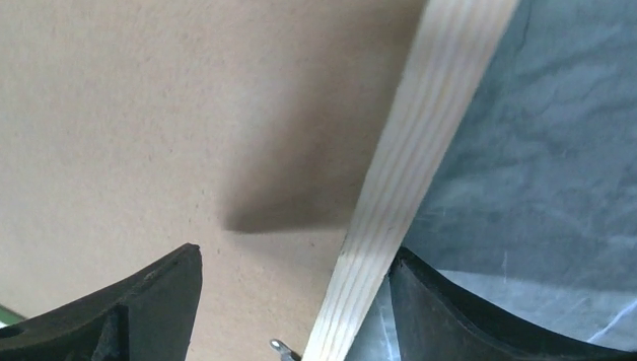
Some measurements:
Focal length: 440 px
measured depth of the spot at (458, 90) (cm):
10.4
shallower of the spot at (182, 326) and the spot at (80, 200):
spot at (182, 326)
the spot at (217, 298)-the spot at (71, 13) closer to camera:
spot at (71, 13)
depth of the spot at (363, 338) (cm):
18.6
estimated depth of the spot at (171, 327) (cm):
11.5
